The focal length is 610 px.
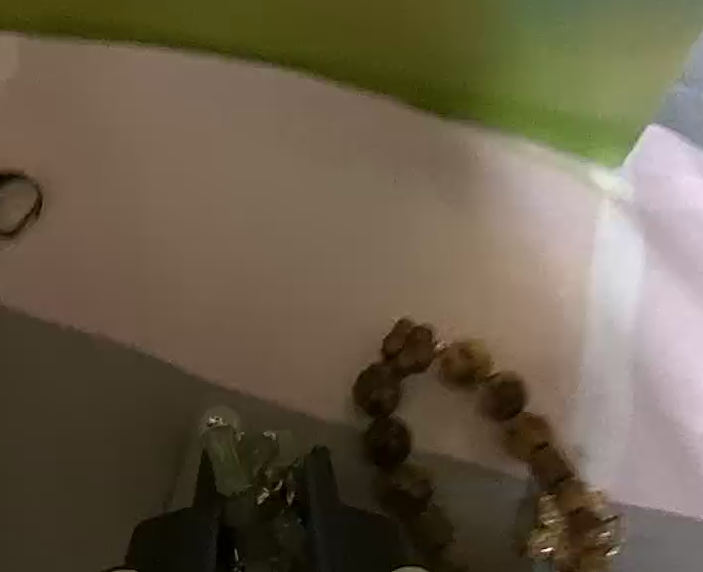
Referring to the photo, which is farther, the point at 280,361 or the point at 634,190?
the point at 634,190

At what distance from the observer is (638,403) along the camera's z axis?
14.8 centimetres

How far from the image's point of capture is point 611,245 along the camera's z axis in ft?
0.551

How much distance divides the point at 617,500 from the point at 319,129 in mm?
130

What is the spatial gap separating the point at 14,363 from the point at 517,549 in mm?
130

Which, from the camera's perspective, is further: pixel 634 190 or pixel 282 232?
pixel 634 190

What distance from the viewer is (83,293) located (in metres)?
0.145

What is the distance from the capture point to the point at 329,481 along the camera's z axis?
0.343 feet

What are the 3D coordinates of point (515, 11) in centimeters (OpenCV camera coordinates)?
(4.4, -7.0, 14.2)

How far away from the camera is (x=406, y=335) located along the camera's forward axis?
148 millimetres

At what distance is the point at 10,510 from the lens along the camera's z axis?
0.119 meters

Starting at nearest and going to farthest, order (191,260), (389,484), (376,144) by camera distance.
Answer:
(389,484) < (191,260) < (376,144)

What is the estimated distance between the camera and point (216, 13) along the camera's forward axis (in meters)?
0.166

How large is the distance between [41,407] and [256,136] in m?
0.096

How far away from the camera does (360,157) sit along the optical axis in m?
0.172

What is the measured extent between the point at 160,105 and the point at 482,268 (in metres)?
0.106

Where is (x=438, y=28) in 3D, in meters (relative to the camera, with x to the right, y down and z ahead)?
(0.025, -0.069, 0.154)
